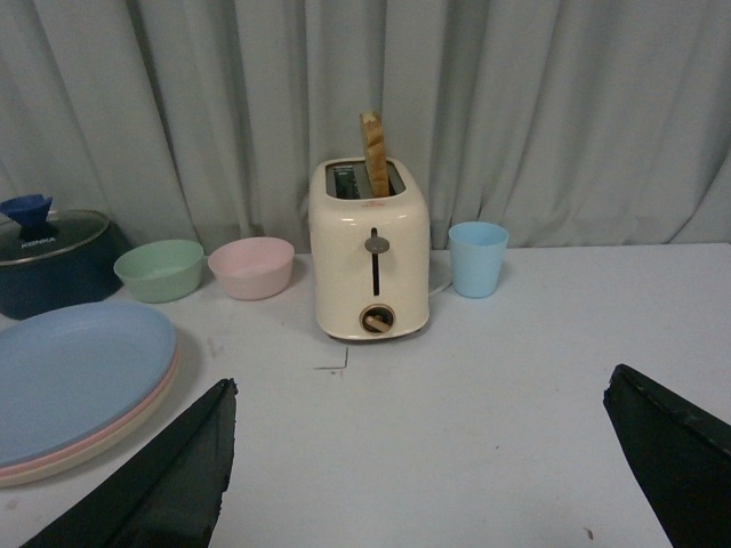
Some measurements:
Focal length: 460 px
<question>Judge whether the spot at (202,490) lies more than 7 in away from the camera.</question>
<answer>no</answer>
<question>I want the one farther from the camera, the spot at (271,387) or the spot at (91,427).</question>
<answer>the spot at (271,387)</answer>
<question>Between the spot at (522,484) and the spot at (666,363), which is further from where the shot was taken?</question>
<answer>the spot at (666,363)</answer>
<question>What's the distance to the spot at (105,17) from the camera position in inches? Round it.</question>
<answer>about 20 in</answer>
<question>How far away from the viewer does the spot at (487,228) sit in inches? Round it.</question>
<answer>about 24 in</answer>
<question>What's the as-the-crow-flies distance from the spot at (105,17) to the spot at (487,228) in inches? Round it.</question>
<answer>about 21 in</answer>
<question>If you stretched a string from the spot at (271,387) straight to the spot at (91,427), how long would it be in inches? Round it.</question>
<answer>about 6 in</answer>
